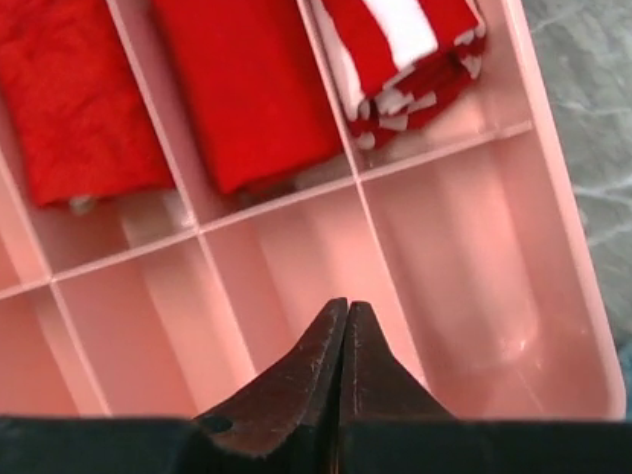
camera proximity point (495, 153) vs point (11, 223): point (495, 153)
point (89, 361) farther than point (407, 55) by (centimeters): 4.0
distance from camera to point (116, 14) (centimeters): 20.4
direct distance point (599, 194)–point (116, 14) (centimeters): 20.8
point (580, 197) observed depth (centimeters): 26.0
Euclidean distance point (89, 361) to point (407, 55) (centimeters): 16.2
